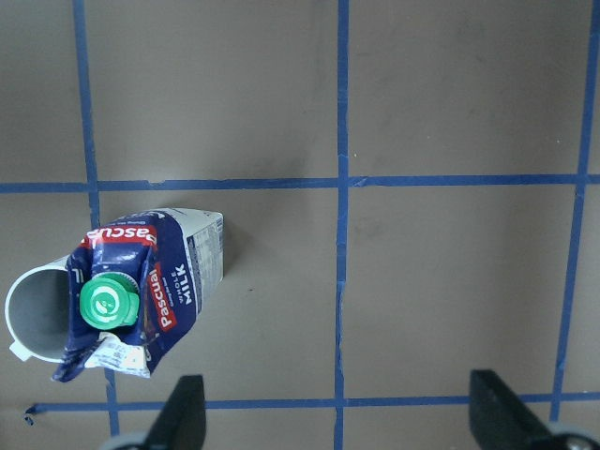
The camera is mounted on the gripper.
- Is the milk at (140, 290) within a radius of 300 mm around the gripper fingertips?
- Yep.
